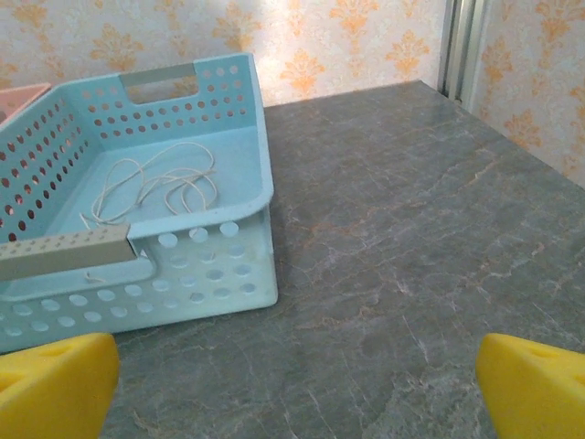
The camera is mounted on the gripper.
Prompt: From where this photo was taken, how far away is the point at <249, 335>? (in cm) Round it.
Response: 21

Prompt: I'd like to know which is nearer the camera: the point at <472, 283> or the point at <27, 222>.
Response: point at <472, 283>

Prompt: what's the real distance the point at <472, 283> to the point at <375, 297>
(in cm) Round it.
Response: 6

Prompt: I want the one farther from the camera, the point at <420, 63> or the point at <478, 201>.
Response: point at <420, 63>

